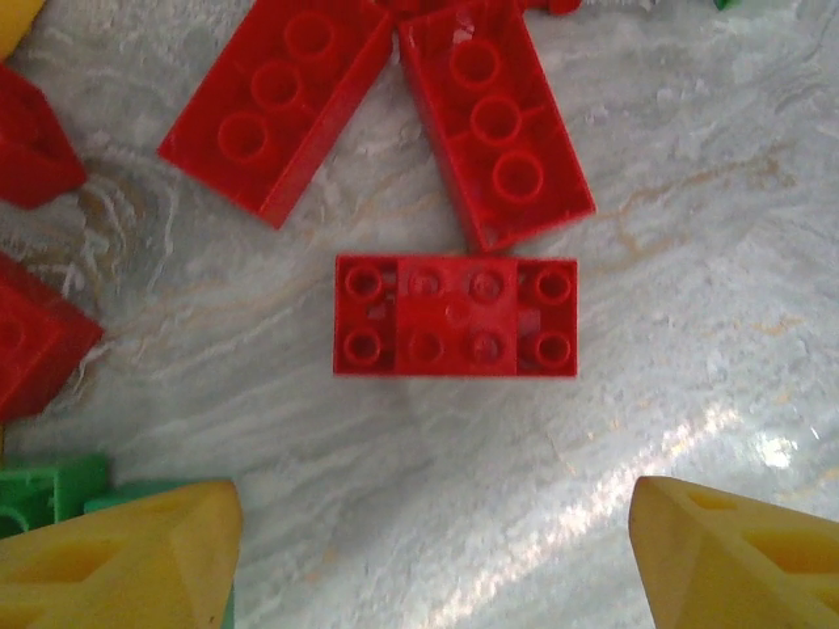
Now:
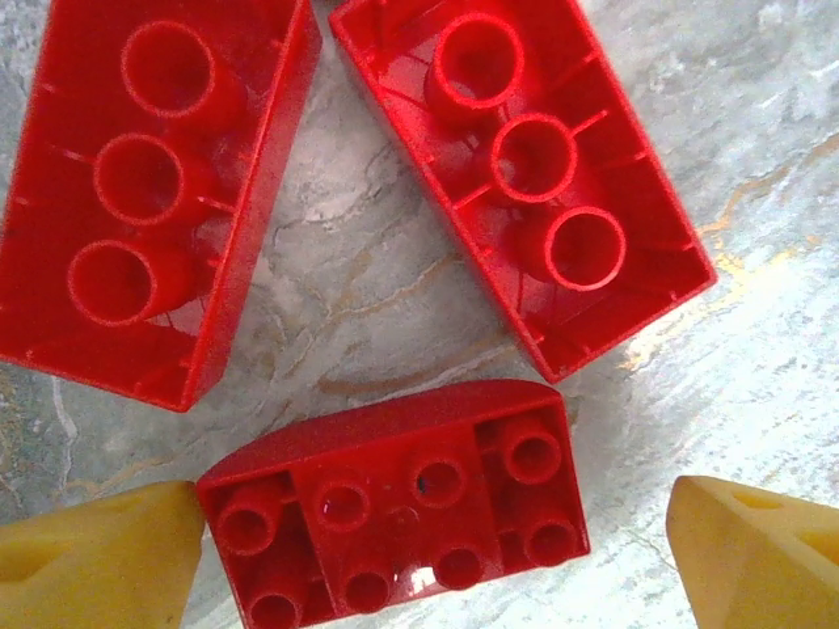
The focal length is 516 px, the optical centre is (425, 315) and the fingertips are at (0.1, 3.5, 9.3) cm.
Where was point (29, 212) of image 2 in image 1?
[209, 91]
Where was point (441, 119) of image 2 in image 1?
[449, 96]
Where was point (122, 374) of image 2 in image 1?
[230, 188]
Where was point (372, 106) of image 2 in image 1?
[412, 85]
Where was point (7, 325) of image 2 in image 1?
[177, 144]
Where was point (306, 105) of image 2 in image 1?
[374, 86]
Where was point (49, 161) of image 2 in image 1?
[229, 69]
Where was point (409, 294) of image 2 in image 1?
[409, 211]
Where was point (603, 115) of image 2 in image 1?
[541, 109]
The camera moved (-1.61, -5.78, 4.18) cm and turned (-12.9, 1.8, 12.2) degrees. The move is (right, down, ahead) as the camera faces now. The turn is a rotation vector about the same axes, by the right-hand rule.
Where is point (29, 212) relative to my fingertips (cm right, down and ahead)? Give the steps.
In image 1: (209, 91)
Lens distortion: small
Without the rotation = (209, 91) rotated by (12.9, -1.8, -12.2) degrees = (98, -5)
Shift in y = -5 - 212 = -217 px
Pixels from centre = -5 - 315 = -320 px
Depth = (focal length * move down - pixels from centre * move ahead) / shift = (516 * (-5.78) - (-320) * 4.18) / (-217) = (-2982.48 - (-1337.6)) / (-217) = -1644.88 / (-217) = 7.6 cm
Right of the camera = (x - centre x) * depth / focal length = (29 - 425) * 7.6 / 516 = -5.8 cm
Down from the camera = (y - centre y) * depth / focal length = (212 - 315) * 7.6 / 516 = -1.5 cm
From the fingertips = (right, down, depth) - fingertips = (-5.8, -1.5, 7.6) - (0.1, 3.5, 9.3) = (-5.9, -5.0, -1.7) cm
If I closed now, would that point be between the fingertips? no
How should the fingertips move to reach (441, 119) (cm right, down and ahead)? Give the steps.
In image 1: (449, 96)
Lens distortion: small
Without the rotation = (449, 96) rotated by (12.9, -1.8, -12.2) degrees = (368, -56)
Shift in y = -56 - 119 = -175 px
Pixels from centre = -56 - 315 = -371 px
Depth = (focal length * move down - pixels from centre * move ahead) / shift = (516 * (-5.78) - (-371) * 4.18) / (-175) = (-2982.48 - (-1550.78)) / (-175) = -1431.7 / (-175) = 8.2 cm
Right of the camera = (x - centre x) * depth / focal length = (441 - 425) * 8.2 / 516 = 0.3 cm
Down from the camera = (y - centre y) * depth / focal length = (119 - 315) * 8.2 / 516 = -3.1 cm
From the fingertips = (right, down, depth) - fingertips = (0.3, -3.1, 8.2) - (0.1, 3.5, 9.3) = (0.2, -6.6, -1.1) cm
If I closed now, would that point be between the fingertips? no
